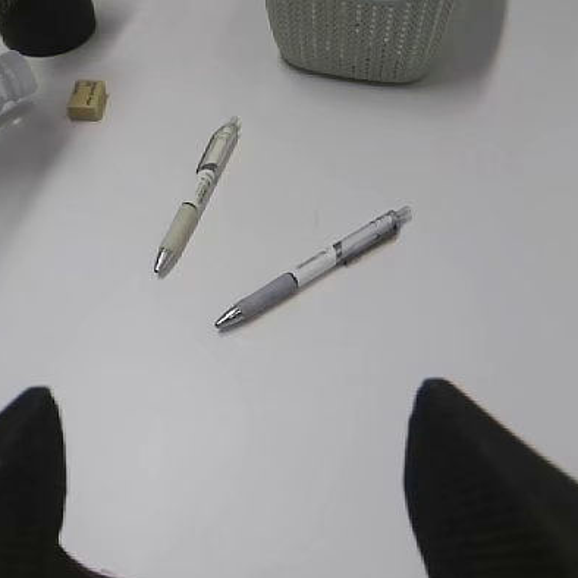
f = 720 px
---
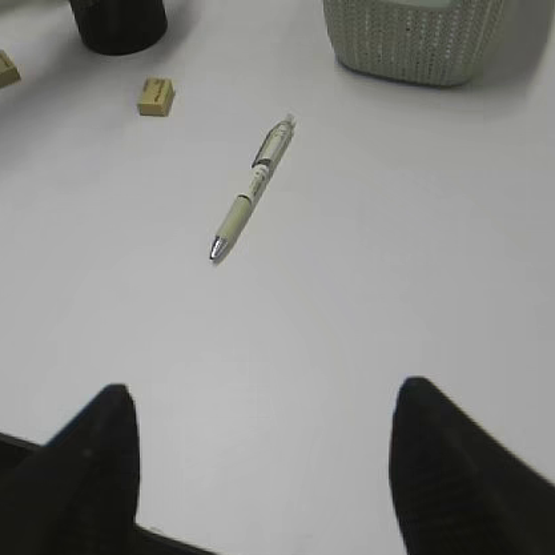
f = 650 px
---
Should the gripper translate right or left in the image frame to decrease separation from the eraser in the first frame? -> left
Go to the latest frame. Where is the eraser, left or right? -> left
